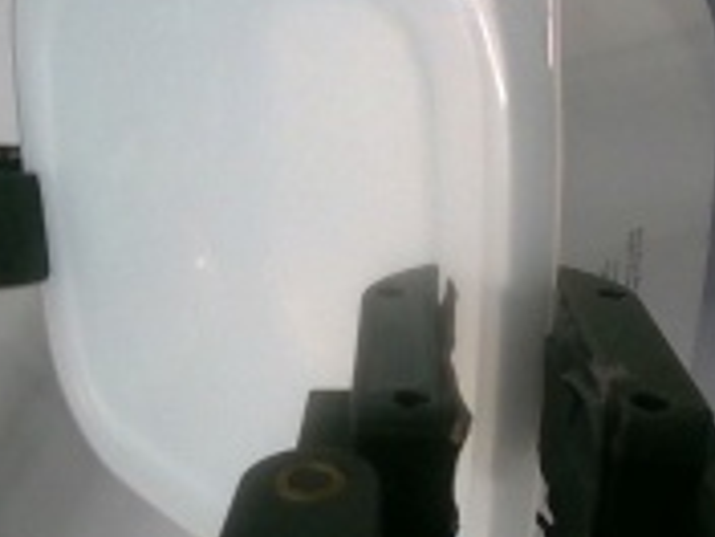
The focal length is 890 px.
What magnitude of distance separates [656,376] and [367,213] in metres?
0.046

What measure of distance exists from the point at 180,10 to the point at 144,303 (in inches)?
2.43

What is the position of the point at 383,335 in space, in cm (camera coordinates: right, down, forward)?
(0.3, 0.7, 8.8)

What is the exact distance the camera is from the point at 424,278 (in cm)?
10.0

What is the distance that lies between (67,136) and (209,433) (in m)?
0.065

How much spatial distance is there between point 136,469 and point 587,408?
132 millimetres

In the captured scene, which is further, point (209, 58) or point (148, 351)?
point (148, 351)

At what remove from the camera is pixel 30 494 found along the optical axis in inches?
13.20

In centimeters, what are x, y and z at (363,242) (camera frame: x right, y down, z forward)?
(0.1, -0.3, 11.6)

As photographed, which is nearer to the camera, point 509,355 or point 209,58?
point 509,355

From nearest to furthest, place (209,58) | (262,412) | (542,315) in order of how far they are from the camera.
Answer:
(542,315) < (209,58) < (262,412)

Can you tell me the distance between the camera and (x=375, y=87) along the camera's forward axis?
0.338 ft

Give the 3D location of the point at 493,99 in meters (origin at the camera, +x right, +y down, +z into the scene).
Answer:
(0.014, -0.017, 0.089)

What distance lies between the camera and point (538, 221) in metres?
0.092

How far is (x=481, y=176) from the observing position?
93mm

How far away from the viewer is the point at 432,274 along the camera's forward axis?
0.330 feet

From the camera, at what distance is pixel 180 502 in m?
0.179

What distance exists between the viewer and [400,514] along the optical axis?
7.4cm

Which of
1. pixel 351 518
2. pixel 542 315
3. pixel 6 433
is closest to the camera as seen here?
pixel 351 518

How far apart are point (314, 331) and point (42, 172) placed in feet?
0.287

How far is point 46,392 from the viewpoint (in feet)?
1.131

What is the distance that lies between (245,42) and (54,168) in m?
0.078

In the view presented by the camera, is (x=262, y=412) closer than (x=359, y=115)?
No
